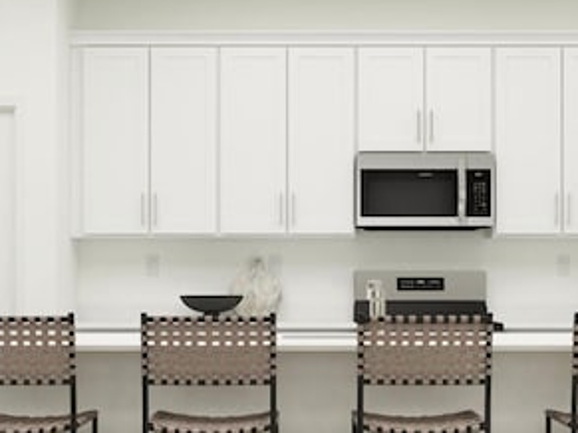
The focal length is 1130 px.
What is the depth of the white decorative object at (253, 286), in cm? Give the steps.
Edges: (256, 255), (256, 316)
True span ≈ 35.3 cm
Apparent span = 316 - 255 = 61 px
Depth = focal length * true span / apparent span = 1130 * 35.3 / 61 = 653.9 cm
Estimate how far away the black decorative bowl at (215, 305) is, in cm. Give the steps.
Edges: (179, 299), (242, 299)
True span ≈ 33.2 cm
Apparent span = 242 - 179 = 63 px
Depth = focal length * true span / apparent span = 1130 * 33.2 / 63 = 595.5 cm
